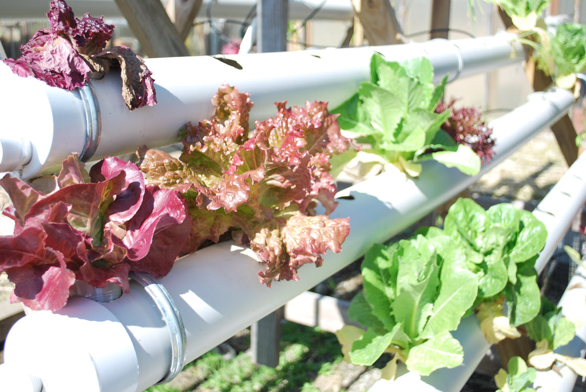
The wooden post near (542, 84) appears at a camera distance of 232.3 cm.
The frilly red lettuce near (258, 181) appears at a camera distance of 94.7 cm.
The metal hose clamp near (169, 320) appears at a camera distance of 87.3 cm.
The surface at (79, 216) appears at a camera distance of 85.9 cm.
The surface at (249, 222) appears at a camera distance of 100.5 cm.
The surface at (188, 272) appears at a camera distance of 94.1 cm.
